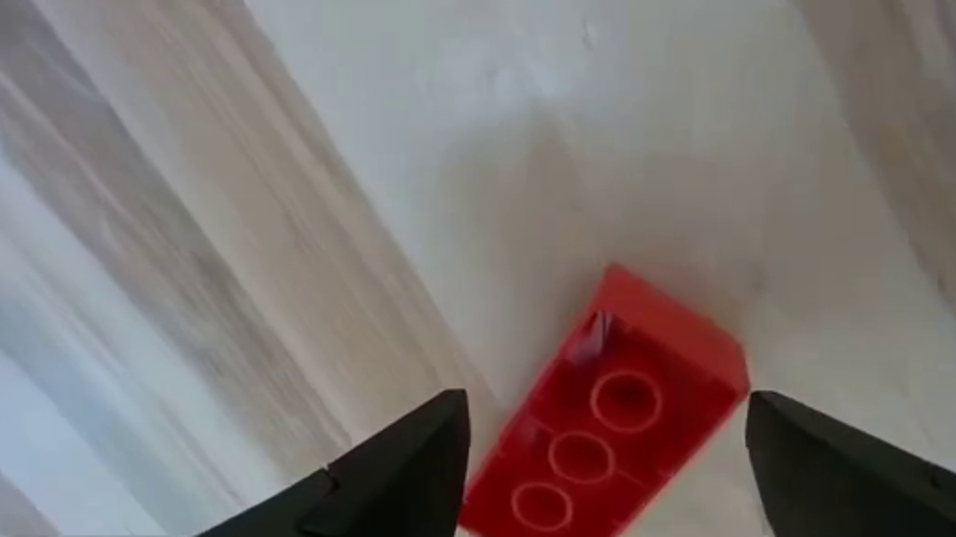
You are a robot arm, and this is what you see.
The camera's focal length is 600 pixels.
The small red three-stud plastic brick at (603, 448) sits 6 mm from the gripper's fingertips.
